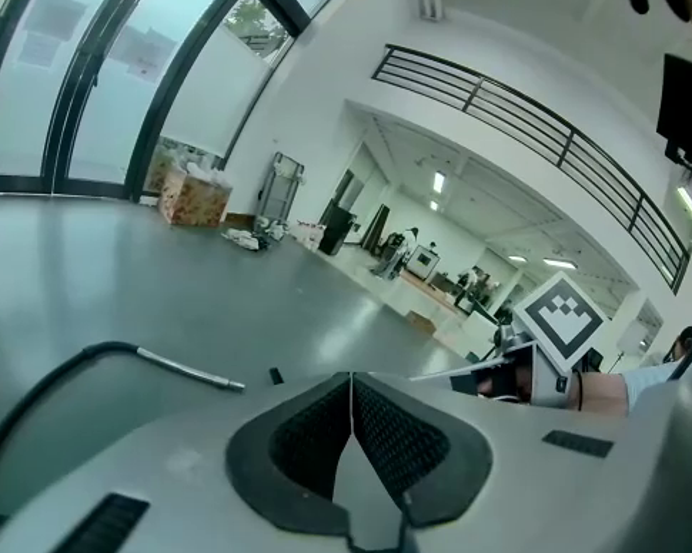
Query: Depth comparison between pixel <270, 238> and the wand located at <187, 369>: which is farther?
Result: Pixel <270, 238>
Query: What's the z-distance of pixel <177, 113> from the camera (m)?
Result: Roughly 1.421 m
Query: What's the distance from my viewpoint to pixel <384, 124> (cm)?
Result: Roughly 351.0 cm
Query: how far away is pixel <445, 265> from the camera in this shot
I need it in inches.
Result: Roughly 253.1 in
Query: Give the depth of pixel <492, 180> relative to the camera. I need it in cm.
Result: Roughly 288.2 cm
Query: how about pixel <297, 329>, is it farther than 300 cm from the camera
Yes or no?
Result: No
